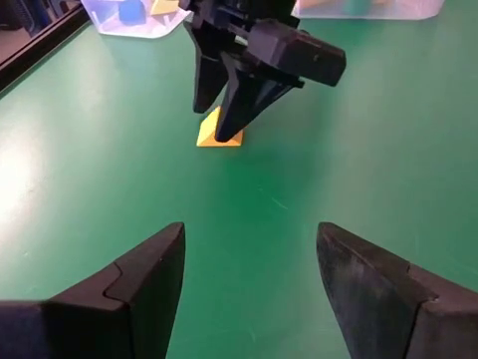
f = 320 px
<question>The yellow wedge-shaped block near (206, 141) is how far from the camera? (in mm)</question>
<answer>Looks like 285 mm.</answer>
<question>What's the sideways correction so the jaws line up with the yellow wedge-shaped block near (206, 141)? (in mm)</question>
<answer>Around 28 mm left.</answer>
